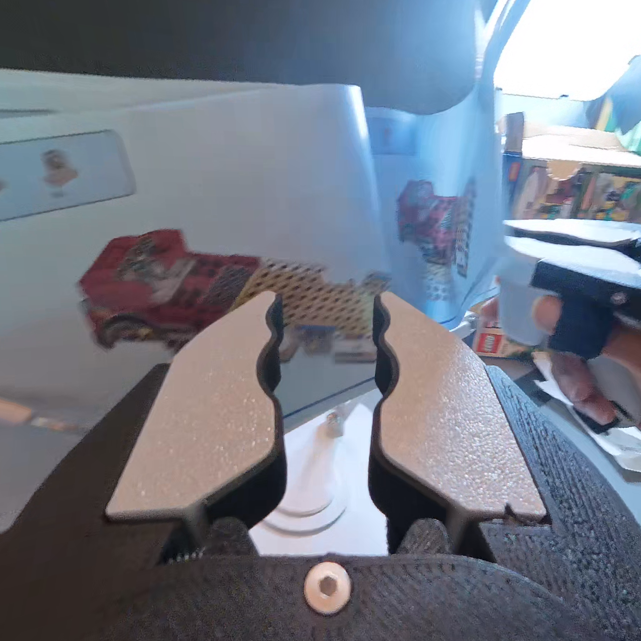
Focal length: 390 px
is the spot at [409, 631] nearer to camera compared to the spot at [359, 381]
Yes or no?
yes
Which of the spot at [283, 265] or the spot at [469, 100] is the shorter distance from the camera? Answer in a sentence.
I'd say the spot at [283, 265].
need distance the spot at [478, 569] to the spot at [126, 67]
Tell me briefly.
Just about 16.6 centimetres.
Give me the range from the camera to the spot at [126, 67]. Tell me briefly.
Maybe 13.2 centimetres.
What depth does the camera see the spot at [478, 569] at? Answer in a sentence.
The camera is 5.1 centimetres from the spot at [478, 569].
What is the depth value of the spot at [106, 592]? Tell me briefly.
About 5.3 centimetres.
